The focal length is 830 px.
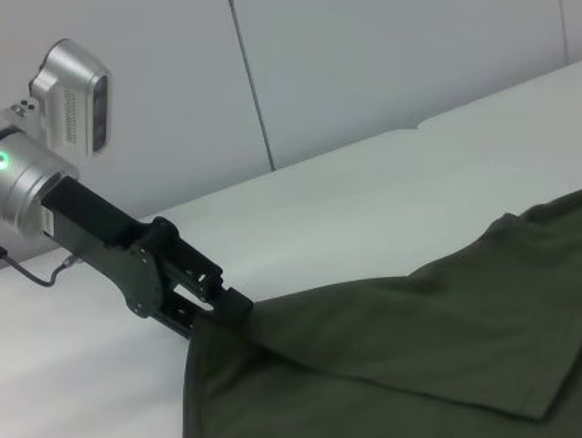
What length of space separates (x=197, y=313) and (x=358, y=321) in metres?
0.108

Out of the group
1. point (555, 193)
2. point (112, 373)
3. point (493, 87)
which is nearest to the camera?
point (112, 373)

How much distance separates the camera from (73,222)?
50.0 cm

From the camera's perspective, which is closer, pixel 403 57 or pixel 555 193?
pixel 555 193

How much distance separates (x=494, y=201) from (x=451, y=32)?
12.71 inches

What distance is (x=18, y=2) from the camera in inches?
30.37

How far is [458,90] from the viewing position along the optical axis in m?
0.981

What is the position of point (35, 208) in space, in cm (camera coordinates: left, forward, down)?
(15.3, 49.8, -0.6)

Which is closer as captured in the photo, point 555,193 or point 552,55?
point 555,193

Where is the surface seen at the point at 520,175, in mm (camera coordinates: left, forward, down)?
(-201, 735, -38)

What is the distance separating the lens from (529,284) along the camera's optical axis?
1.794ft

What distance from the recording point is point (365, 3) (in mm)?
897

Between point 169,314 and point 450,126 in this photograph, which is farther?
point 450,126

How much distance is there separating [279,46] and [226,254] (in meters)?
0.265

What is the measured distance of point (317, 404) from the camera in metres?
0.486

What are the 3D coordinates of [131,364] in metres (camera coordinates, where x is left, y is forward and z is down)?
(0.112, 0.590, 0.102)

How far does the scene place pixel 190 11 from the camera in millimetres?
830

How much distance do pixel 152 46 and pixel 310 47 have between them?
0.565 feet

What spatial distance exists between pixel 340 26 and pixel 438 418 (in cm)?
54.8

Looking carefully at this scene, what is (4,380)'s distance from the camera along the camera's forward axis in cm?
61.1

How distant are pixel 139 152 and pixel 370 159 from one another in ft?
0.794

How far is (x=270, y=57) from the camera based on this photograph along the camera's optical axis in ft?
2.885

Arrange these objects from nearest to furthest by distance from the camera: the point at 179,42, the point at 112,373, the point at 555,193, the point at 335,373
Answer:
the point at 335,373, the point at 112,373, the point at 555,193, the point at 179,42
